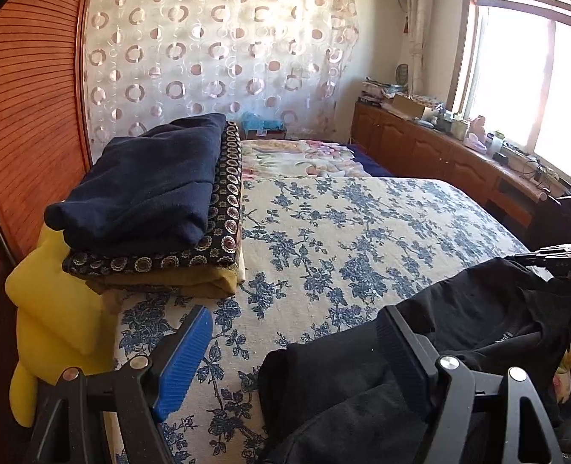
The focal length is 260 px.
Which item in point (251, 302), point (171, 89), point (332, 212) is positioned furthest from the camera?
point (171, 89)

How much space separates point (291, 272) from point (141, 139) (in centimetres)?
22.7

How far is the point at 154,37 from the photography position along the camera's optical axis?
4.224ft

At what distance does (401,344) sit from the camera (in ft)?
0.26

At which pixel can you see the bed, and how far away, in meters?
(343, 230), 0.334 meters

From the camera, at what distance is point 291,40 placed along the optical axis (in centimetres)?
162.0

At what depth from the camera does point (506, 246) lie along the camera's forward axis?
366 millimetres

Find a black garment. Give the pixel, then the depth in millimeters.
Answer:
(449, 340), 199 millimeters

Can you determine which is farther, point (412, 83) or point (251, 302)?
point (412, 83)

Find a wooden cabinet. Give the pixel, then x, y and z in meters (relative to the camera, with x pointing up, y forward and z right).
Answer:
(436,157), at (0.493, 1.463, 0.976)

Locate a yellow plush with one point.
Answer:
[54, 319]

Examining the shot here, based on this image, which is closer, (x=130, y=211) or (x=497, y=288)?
(x=130, y=211)

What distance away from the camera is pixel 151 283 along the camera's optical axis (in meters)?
0.20

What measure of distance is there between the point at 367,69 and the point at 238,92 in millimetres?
1134

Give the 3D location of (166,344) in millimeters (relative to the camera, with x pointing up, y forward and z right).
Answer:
(-39, 80, -43)

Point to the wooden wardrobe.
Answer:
(24, 106)

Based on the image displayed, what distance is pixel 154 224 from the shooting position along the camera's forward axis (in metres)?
0.19

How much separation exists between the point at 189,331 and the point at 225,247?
0.405 ft

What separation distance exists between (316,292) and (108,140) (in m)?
2.05

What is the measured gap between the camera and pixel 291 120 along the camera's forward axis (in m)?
2.01

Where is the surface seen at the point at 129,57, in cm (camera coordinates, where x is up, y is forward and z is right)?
(123.6, 129.5, -110.3)

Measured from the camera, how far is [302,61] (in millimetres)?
1746
